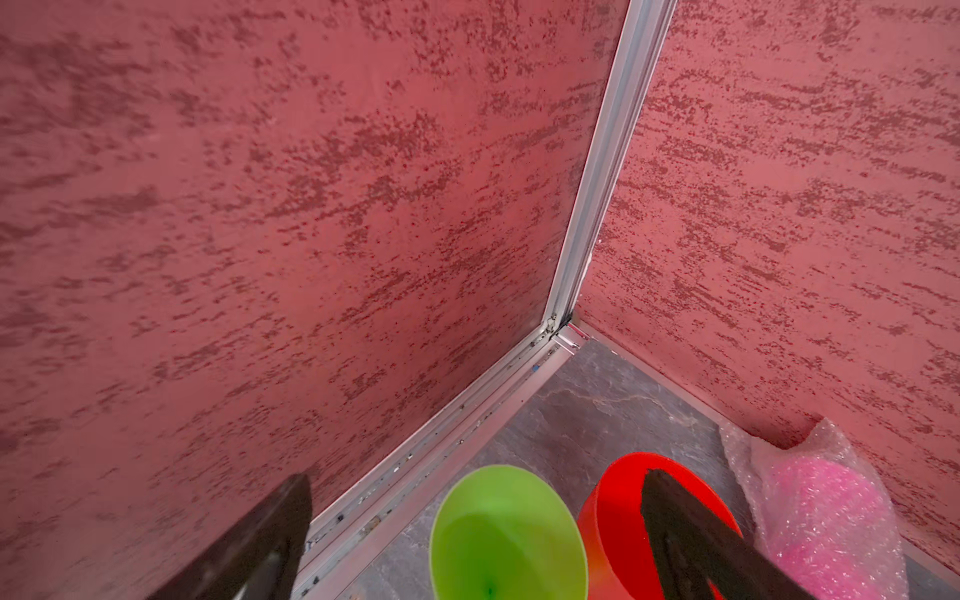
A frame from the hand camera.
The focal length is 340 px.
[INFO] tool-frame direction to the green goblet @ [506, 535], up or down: down
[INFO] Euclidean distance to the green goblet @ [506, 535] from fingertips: 18.2 centimetres
